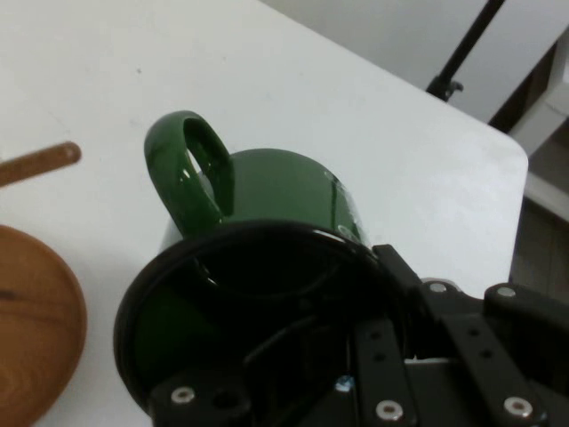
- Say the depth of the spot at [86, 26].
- Looks like 0.494 metres.
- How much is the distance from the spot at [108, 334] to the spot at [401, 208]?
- Close to 0.272 metres.
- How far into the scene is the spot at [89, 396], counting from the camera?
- I'd estimate 0.310 metres.
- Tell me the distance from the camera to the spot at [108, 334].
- Estimated at 0.335 metres.
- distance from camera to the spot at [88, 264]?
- Close to 0.357 metres.
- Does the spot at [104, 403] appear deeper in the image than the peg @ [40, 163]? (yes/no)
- Yes
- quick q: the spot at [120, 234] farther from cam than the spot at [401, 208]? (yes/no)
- No
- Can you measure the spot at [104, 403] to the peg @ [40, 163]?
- It comes to 0.169 metres.
